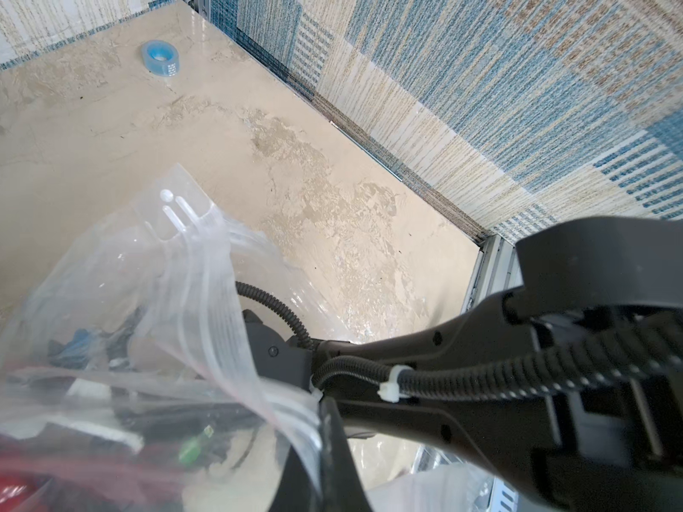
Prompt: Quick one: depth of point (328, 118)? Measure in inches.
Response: 23.4 in or so.

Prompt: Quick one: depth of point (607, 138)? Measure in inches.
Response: 15.5 in or so.

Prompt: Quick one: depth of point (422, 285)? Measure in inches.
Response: 18.6 in or so.

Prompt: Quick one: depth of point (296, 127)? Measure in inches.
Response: 19.3 in or so.

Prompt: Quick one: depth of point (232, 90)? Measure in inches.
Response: 18.5 in or so.

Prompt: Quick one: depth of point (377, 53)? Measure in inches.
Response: 18.2 in or so.

